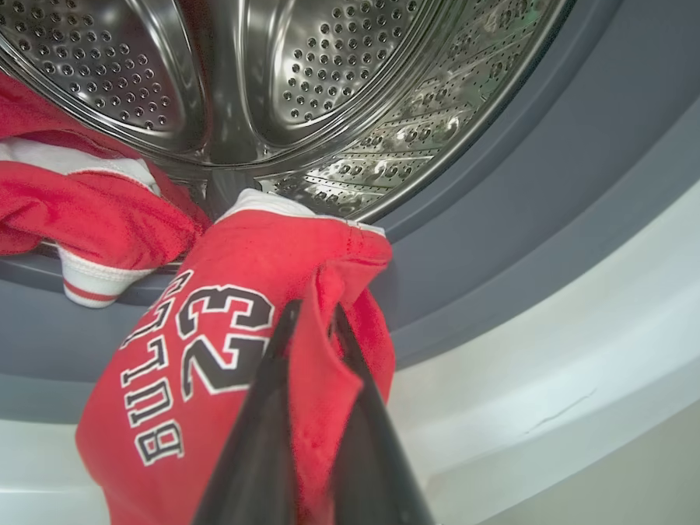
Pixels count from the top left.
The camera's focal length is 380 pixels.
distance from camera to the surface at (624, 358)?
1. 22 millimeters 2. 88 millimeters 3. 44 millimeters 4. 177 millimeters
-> 4.
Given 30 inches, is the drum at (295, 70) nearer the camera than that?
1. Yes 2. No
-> 1.
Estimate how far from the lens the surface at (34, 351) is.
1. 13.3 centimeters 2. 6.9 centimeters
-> 1.
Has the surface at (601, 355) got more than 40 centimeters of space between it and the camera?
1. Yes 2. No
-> 2.
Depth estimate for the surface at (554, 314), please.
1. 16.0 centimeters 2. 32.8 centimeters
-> 1.
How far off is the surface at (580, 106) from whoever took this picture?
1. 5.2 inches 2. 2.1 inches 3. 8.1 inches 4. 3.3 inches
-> 1.
